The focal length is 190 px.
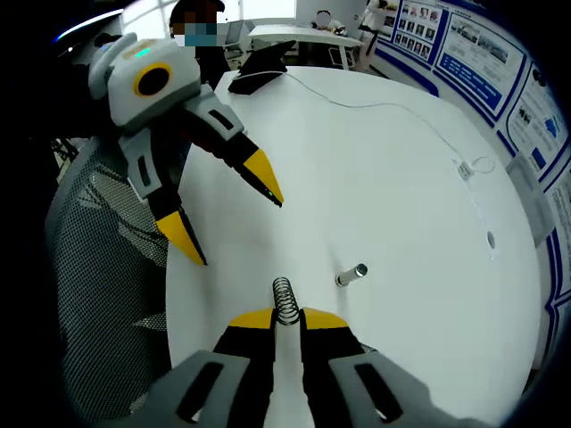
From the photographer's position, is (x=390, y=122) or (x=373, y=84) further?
(x=373, y=84)

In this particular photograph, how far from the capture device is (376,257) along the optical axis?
213 millimetres

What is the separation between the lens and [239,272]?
20.2 cm

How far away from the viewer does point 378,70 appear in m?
2.39

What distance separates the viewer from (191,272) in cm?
19.9

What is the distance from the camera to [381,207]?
24.6cm

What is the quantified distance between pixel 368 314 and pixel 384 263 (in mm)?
66

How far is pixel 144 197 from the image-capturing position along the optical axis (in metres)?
0.11

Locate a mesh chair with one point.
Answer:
(99, 268)

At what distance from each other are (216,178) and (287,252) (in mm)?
151

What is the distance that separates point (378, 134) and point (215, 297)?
397 millimetres

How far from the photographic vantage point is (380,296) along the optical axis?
0.19m

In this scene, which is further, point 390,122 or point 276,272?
point 390,122

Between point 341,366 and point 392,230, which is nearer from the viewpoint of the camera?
point 341,366

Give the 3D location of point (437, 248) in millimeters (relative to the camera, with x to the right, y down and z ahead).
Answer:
(227, 43, 219)

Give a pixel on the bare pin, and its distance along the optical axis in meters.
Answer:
(352, 275), 0.154 meters

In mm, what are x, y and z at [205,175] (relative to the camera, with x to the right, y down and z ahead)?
(-127, -68, 263)

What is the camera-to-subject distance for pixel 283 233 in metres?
0.23

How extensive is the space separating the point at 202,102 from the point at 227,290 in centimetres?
19.1
